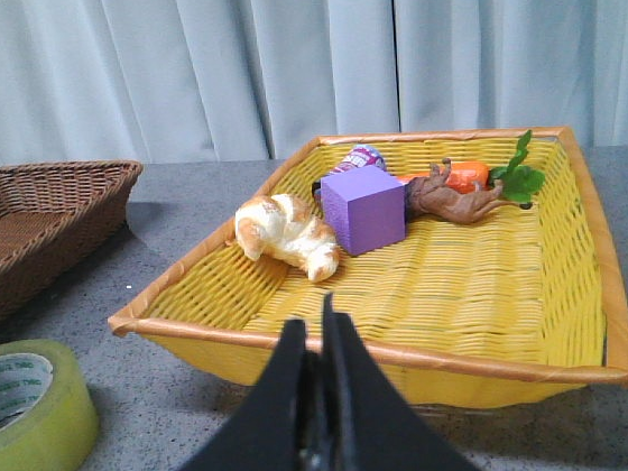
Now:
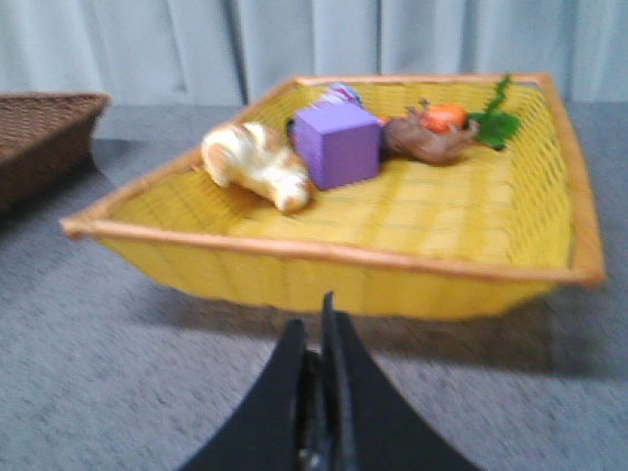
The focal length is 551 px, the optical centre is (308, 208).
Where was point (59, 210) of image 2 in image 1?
[100, 283]
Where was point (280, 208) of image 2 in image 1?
[312, 279]
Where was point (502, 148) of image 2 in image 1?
[528, 205]
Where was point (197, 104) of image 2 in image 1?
[224, 159]
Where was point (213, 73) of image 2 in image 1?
[238, 129]
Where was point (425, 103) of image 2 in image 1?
[448, 163]
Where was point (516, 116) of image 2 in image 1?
[540, 170]
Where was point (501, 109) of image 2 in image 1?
[524, 163]
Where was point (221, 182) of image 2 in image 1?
[254, 257]
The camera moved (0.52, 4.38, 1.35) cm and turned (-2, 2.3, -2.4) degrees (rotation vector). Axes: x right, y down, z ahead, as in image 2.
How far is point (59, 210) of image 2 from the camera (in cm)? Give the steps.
In image 1: (100, 283)
Lens distortion: small
With the camera's turn undone = (100, 283) rotated by (2, -2.3, 2.4) degrees = (73, 255)
Parallax in y = 255 − 210 = 45 px
Pixels from centre = 255 − 208 = 47 px
Depth = (focal length × move down − pixels from centre × move ahead) / parallax = (551 × 4.38 − 47 × 1.35) / 45 = (2413.38 − 63.45) / 45 = 2349.93 / 45 = 52.2 cm
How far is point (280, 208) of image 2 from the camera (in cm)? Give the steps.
In image 1: (312, 279)
Lens distortion: small
With the camera's turn undone = (312, 279) rotated by (2, -2.3, 2.4) degrees = (287, 259)
Parallax in y = 259 − 208 = 51 px
Pixels from centre = 259 − 208 = 51 px
Depth = (focal length × move down − pixels from centre × move ahead) / parallax = (551 × 4.38 − 51 × 1.35) / 51 = (2413.38 − 68.85) / 51 = 2344.53 / 51 = 46.0 cm
